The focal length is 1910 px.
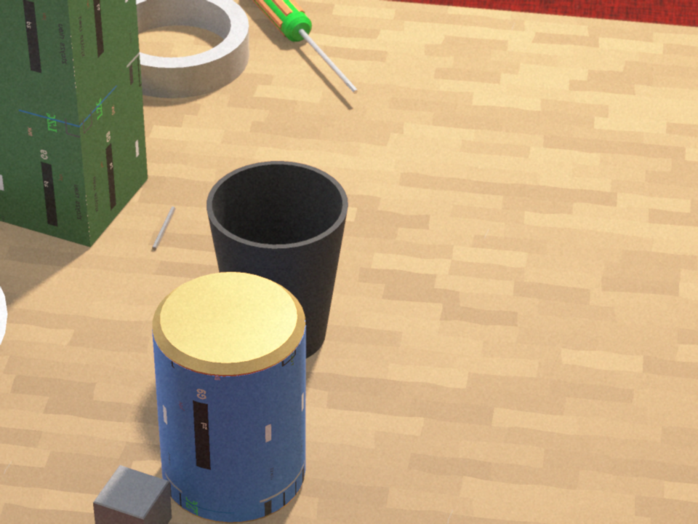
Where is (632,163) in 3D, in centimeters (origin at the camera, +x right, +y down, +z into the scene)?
(17.9, -6.2, 120.3)

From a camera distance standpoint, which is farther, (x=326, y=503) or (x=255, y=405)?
(x=326, y=503)

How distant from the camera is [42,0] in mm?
1028

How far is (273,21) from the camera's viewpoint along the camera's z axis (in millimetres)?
1311

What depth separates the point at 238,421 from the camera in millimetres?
914

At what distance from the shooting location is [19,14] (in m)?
1.04

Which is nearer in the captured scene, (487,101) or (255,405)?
(255,405)

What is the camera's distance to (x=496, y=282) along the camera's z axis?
1.11 meters

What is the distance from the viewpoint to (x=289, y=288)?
1011mm

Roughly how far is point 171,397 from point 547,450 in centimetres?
21.2

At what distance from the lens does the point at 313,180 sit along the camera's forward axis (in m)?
1.04

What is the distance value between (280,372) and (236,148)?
32.9cm

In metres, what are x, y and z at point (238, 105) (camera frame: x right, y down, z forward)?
(-0.072, -0.102, 1.245)

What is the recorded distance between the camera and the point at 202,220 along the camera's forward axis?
1.15 meters

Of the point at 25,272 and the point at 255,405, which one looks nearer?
the point at 255,405

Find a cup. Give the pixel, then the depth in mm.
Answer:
[283, 218], 1062 mm

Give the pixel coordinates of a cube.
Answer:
[133,499]

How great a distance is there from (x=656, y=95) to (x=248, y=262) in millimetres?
382

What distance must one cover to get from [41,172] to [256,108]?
0.18 metres
